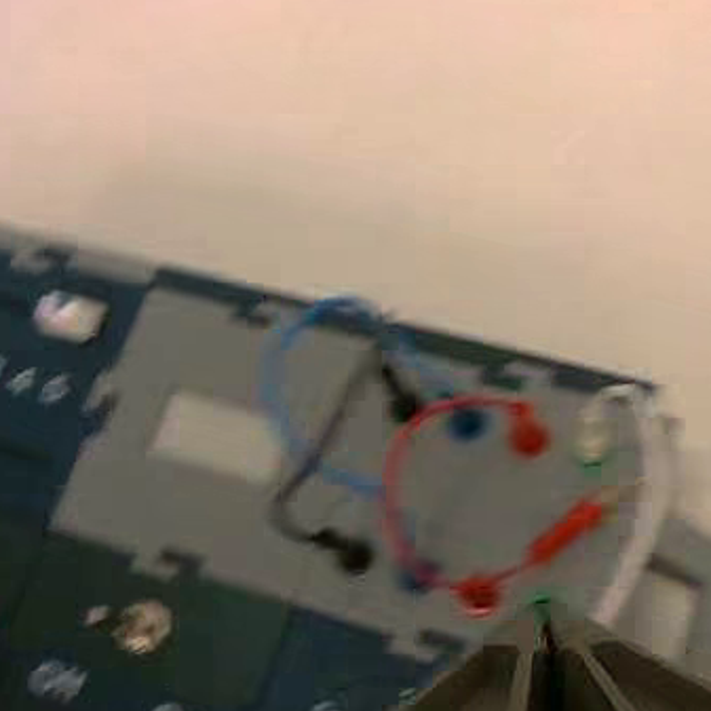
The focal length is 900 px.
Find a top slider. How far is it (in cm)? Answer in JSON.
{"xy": [66, 315], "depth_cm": 33.4}
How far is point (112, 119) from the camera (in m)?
0.478
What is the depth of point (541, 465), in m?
0.310
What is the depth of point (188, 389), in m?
0.335
